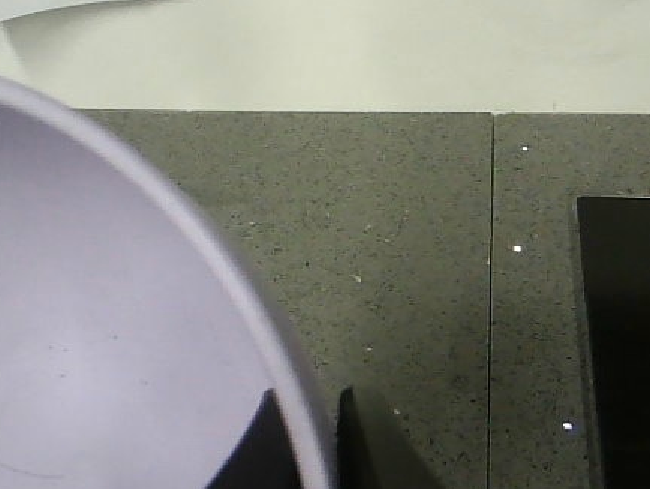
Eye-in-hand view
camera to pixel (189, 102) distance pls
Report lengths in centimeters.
Pixel (189, 102) lies at roughly 67.5 centimeters from the camera.
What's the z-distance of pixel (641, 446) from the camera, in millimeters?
The distance between the lens and pixel (641, 446) is 407 millimeters.
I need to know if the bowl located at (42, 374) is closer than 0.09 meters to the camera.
no
